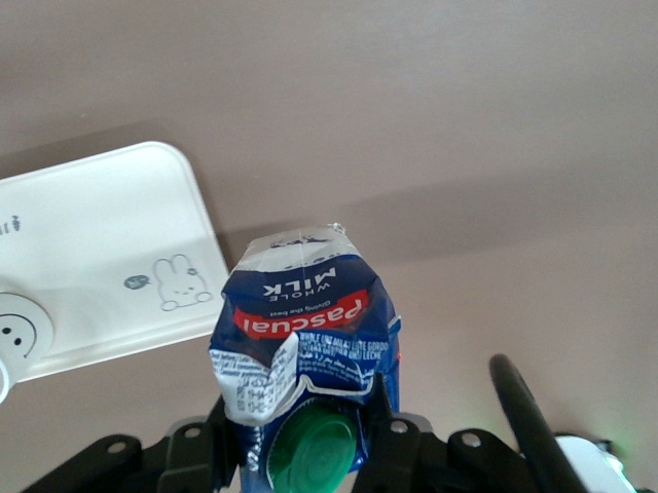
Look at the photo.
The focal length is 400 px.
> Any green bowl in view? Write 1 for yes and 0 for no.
0
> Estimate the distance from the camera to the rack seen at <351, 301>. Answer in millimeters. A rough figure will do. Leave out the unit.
Can't see any rack.
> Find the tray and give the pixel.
<94, 236>
